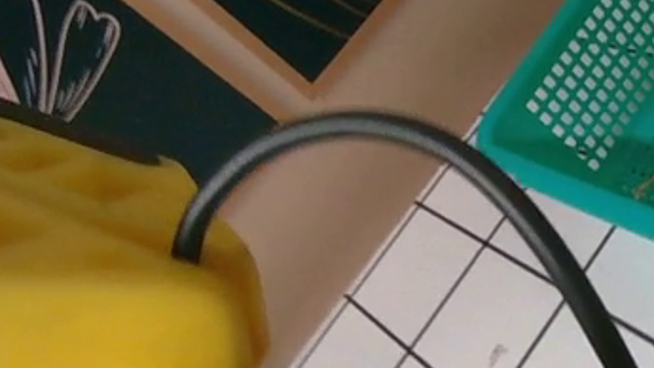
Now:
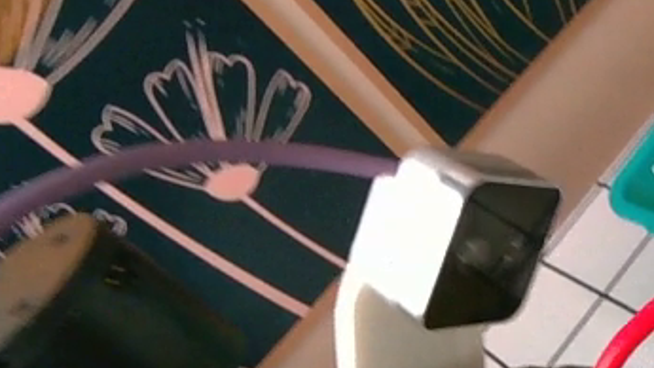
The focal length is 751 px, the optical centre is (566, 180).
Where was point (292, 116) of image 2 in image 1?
[102, 55]
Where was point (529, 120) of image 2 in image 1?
[401, 44]
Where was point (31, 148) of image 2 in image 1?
out of view
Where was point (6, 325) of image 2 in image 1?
out of view
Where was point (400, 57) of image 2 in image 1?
out of view
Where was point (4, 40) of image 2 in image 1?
out of view
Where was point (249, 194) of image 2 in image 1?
hidden
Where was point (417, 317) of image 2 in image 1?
out of view
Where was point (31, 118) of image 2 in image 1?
out of view
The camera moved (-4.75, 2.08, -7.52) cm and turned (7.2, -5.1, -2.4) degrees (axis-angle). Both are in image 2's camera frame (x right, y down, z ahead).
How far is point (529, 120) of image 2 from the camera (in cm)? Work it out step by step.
Same point in image 1: (401, 44)
Lens distortion: small
Without the rotation = (401, 44) rotated by (-7.2, 5.1, 2.4) degrees = (476, 136)
Disparity in x = 476 - 529 = -53 px
Pixels from centre = 476 - 566 = -90 px
Depth = (focal length * move right - pixels from centre * move ahead) / disparity = (751 * (-4.75) - (-90) * (-7.52)) / (-53) = (-3567.25 - 676.8) / (-53) = -4244.05 / (-53) = 80.1 cm
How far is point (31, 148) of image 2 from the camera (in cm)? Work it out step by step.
Same point in image 1: out of view, so can't triangulate
Estimated depth: about 54.4 cm
